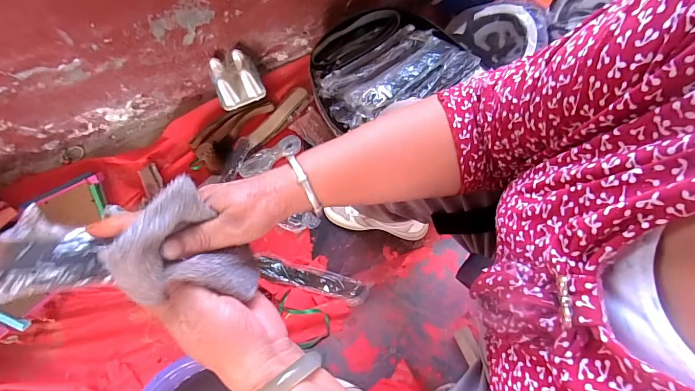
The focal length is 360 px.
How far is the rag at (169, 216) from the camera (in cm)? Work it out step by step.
Endpoints: (159, 191), (251, 299)
Physical size ≈ 10.7 cm
Apparent size = √((251 - 159)² + (299 - 191)²) = 142 px
Depth = focal length · physical size / apparent size = 360 · 10.7 / 142 = 27.1 cm
